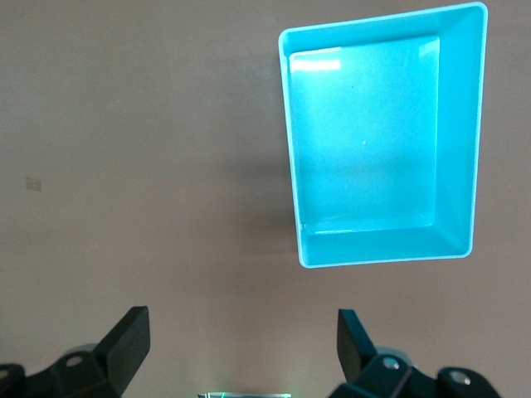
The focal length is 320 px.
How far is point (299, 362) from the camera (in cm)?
63.5
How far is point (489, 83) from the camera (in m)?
0.470
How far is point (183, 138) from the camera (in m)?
0.531
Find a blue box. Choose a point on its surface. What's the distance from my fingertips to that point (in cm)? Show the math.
Where the fingertips would meet: at (246, 317), depth ≈ 16.4 cm
Blue box: at (384, 90), depth ≈ 48.4 cm
Ahead = object depth - fingertip depth = 48.4 - 16.4 = 32.0 cm
Right of the fingertips ≈ 18.8 cm
Down from the fingertips ≈ -22.6 cm
Straight-line distance = √(ahead² + right² + down²) = √(32.0² + 18.8² + (-22.6)²) = 43.5 cm
